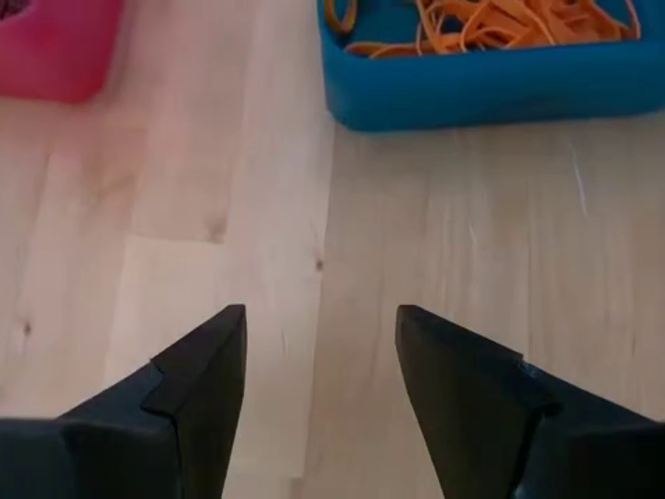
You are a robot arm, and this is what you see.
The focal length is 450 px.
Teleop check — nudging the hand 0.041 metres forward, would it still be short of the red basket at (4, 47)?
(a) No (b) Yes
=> b
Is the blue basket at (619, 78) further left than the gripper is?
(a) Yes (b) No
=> b
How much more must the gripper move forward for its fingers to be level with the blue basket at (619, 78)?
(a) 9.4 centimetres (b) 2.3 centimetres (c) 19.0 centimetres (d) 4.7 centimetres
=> a
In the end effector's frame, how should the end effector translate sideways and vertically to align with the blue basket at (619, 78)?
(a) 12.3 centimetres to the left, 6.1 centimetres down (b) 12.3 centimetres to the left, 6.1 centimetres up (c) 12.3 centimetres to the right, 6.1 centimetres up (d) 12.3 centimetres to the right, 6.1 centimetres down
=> c
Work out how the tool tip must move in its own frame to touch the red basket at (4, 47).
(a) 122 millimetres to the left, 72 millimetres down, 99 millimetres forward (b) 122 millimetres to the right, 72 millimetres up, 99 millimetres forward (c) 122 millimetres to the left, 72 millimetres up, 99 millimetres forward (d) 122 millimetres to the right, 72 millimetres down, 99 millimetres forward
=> c
